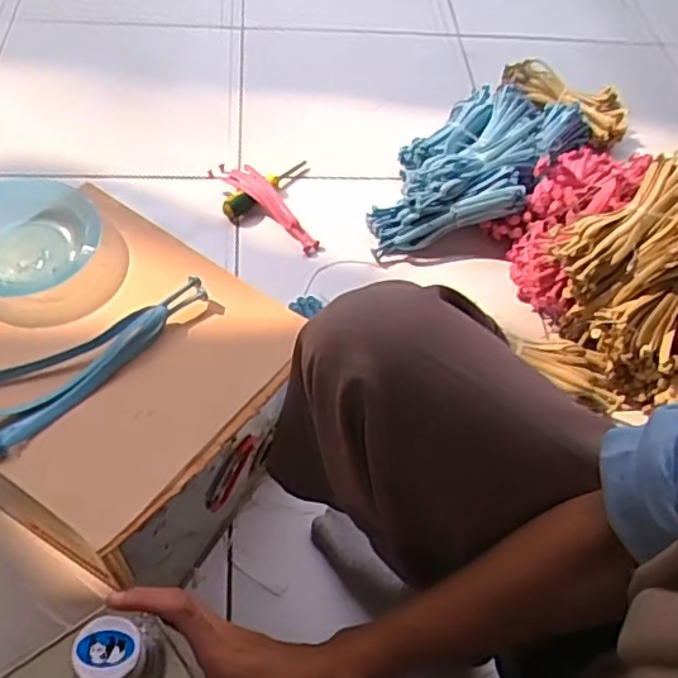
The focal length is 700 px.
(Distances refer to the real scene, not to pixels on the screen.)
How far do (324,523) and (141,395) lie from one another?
0.265 metres

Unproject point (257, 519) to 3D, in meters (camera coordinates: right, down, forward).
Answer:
(-0.084, 0.186, 0.728)

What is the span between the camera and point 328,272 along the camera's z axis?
0.915 metres

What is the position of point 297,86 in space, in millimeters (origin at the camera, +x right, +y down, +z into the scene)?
(-76, -466, 1299)

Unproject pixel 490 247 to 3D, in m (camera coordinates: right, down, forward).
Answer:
(0.201, -0.122, 0.935)

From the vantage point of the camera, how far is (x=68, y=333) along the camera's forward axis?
56.7 cm

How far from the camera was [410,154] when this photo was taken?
989 mm

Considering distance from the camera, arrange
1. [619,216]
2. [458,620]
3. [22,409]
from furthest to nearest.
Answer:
[619,216] > [22,409] > [458,620]

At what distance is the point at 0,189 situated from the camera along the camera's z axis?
587mm

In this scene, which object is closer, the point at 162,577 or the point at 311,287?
the point at 162,577

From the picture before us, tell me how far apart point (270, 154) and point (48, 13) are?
17.74 inches

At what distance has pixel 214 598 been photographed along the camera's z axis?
675 millimetres

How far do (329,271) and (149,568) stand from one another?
0.426m

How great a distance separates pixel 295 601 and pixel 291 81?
94.6 cm

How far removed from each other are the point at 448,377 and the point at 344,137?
829 millimetres

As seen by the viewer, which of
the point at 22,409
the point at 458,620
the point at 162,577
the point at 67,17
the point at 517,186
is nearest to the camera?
the point at 458,620

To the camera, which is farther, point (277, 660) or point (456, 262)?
point (456, 262)

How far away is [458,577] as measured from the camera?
421mm

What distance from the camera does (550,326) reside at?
0.891m

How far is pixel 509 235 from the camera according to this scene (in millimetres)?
927

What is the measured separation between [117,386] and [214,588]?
257 millimetres

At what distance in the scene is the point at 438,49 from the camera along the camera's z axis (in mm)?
1269

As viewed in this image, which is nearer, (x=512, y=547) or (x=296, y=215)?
(x=512, y=547)
